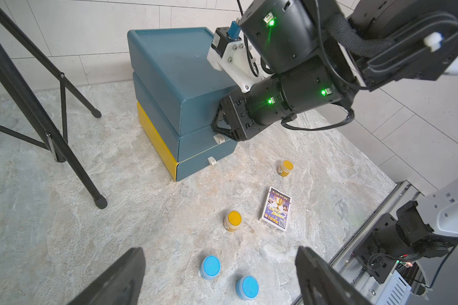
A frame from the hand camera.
Does the tripod lie left or right of the jaws?
Left
How far left or right of the fingertips is the blue can at [247, 287]?
Right 4.6 cm
Estimate how much forward motion is left before the fingertips draw even with the tripod.
17.2 cm
How far in the gripper's pointing direction does the blue can at [247, 287] lie beyond the fingertips?
11.8 cm
gripper cam: up or down to line up with the blue can at [247, 287]?
Down
